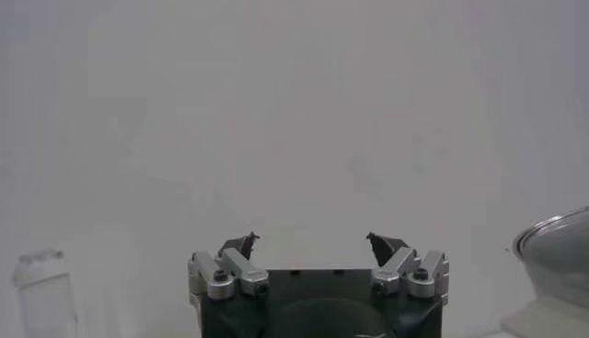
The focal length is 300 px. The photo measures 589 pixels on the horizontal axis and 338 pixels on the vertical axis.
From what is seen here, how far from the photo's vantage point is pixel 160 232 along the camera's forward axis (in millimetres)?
544

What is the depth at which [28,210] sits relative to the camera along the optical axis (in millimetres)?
487

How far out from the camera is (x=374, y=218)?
0.56 meters

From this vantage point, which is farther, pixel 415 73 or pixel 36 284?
pixel 415 73

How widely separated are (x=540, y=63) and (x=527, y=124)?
0.411ft

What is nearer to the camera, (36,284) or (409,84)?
(36,284)

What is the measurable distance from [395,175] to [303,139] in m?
0.18

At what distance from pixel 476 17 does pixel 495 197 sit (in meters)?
0.35

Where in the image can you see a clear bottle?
[45,292]

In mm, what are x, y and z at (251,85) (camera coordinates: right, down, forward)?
(-84, -160, 575)

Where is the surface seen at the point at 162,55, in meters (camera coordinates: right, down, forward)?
(-0.253, -0.217, 0.569)

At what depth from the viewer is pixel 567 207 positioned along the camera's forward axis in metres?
0.55

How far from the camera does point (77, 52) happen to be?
1.806 feet

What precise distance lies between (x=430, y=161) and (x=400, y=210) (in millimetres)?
109

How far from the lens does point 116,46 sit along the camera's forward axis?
0.56 metres

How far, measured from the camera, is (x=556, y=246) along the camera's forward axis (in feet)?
0.89

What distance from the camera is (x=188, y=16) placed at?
1.895 feet
